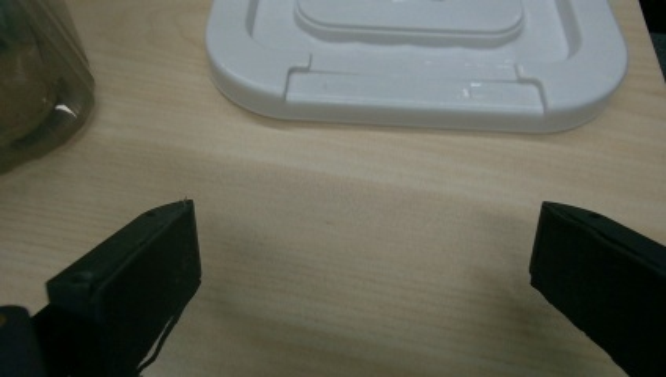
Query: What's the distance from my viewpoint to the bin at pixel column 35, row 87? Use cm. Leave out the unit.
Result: 12.9
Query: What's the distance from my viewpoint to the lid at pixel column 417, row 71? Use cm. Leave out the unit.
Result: 13.6
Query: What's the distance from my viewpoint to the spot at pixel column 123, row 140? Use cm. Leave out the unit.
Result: 12.9
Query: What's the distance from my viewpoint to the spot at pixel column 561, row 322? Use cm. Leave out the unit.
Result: 9.9
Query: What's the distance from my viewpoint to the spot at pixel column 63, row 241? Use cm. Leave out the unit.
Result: 11.1
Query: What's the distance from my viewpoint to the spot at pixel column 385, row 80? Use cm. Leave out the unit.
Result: 12.8
